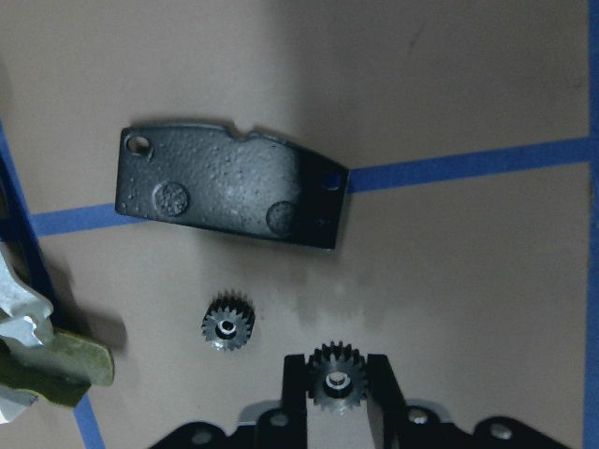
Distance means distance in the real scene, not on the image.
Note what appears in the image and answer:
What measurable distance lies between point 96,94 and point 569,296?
214 mm

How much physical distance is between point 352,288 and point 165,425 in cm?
11.3

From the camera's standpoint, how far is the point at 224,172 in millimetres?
166

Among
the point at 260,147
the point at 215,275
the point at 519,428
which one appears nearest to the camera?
the point at 519,428

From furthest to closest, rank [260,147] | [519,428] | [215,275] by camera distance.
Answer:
[215,275]
[260,147]
[519,428]

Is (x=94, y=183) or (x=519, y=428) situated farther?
(x=94, y=183)

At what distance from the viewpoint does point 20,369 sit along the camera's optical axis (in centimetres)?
17.5

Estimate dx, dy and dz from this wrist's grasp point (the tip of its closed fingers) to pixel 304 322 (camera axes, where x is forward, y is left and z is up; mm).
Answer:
(34, 11, 15)

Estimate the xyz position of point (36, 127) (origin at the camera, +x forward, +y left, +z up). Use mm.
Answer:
(172, 105, 39)

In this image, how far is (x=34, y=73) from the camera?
167 millimetres

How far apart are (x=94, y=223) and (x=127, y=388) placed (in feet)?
0.264

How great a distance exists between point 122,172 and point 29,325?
67 mm

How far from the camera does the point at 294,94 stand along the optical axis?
168 mm

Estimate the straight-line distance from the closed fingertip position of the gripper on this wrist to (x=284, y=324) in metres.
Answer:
0.042

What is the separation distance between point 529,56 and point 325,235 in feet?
0.338

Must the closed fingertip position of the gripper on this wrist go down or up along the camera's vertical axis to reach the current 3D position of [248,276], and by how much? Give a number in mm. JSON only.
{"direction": "up", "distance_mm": 36}

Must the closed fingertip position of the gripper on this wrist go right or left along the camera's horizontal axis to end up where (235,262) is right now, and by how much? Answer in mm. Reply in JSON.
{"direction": "left", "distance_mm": 41}

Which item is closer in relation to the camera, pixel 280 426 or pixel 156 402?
pixel 280 426

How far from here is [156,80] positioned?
0.549ft

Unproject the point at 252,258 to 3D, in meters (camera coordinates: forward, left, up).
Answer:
(0.186, 0.021, -0.014)

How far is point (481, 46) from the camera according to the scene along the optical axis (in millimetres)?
163

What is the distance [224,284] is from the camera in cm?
18.9

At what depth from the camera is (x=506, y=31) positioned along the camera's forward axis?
6.37 inches

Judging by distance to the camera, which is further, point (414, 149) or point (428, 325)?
point (428, 325)

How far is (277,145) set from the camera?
0.164 metres

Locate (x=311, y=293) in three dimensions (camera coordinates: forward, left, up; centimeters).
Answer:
(19.0, -0.4, -2.9)

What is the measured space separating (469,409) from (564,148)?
12.5 centimetres
